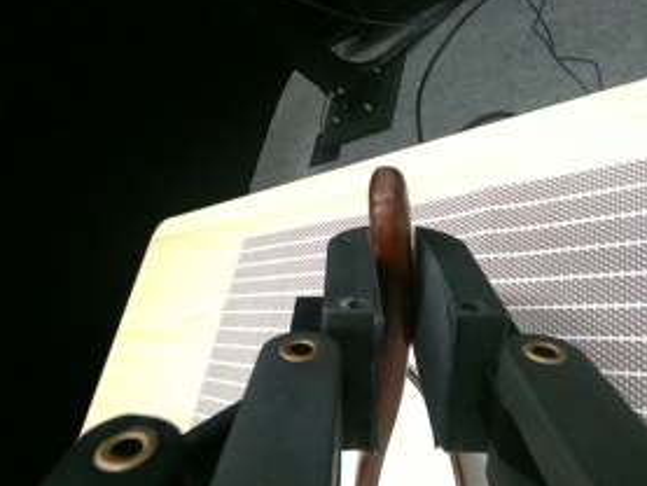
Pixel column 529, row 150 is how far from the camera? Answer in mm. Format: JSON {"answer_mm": 249}
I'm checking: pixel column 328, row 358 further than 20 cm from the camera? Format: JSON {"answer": false}
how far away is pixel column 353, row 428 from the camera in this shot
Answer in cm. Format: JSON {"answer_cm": 7.8}
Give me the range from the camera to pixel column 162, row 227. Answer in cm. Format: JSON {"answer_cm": 56.4}
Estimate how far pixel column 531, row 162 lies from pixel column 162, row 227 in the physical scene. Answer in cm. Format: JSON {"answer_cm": 42.4}
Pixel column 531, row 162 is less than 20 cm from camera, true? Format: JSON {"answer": false}
